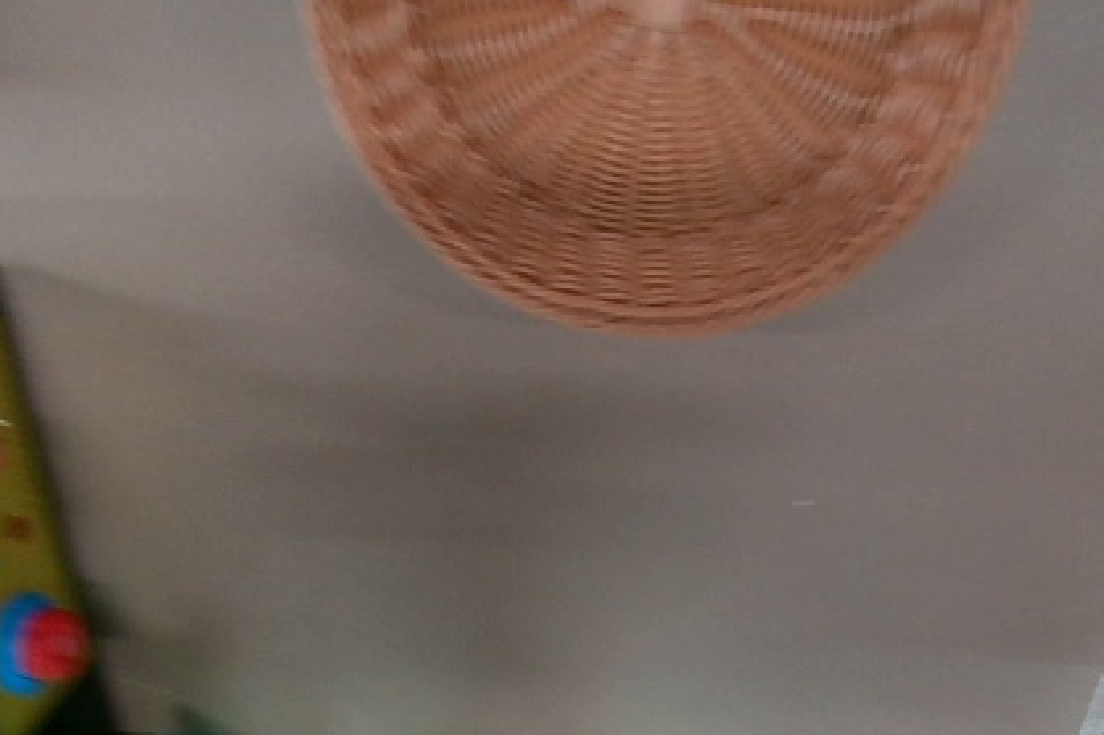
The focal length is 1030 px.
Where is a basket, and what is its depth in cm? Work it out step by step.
Location: (661, 80)
Endpoints: (328, 87), (999, 87)
Size in pixels = 999 - 328 = 671 px
True size ≈ 28.2 cm
Depth = focal length × true size / size in pixels = 1030 × 28.2 / 671 = 43.3 cm
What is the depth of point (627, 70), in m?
0.469
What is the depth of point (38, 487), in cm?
59.1
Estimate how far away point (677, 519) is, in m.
0.591
